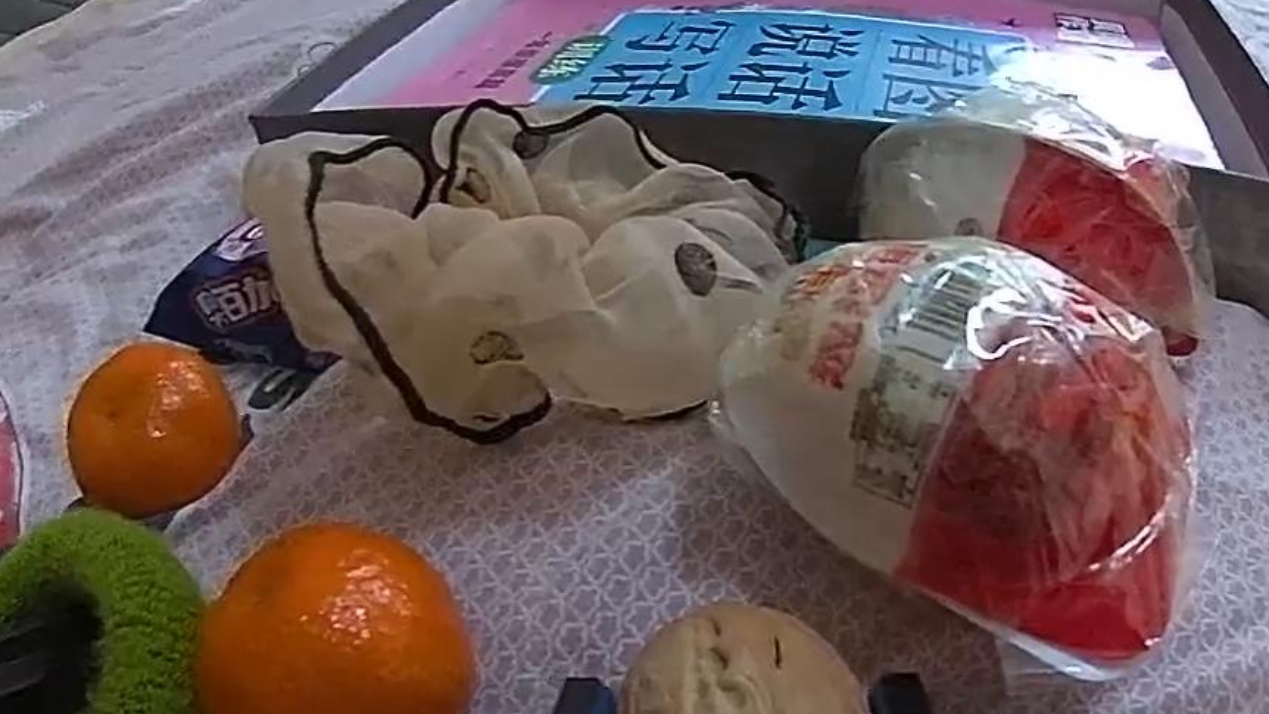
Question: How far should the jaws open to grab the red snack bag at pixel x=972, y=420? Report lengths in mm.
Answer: 65 millimetres.

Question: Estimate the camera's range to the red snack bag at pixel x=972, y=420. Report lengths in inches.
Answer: 4.1 inches.

